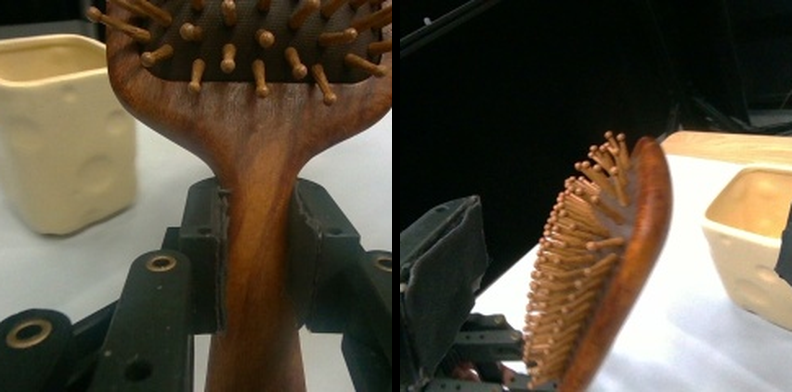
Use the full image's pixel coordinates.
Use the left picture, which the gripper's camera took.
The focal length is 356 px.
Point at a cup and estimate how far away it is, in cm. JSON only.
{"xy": [49, 129], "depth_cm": 19.5}
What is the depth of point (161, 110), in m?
0.086
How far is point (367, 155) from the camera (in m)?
0.383
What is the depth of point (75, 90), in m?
0.195
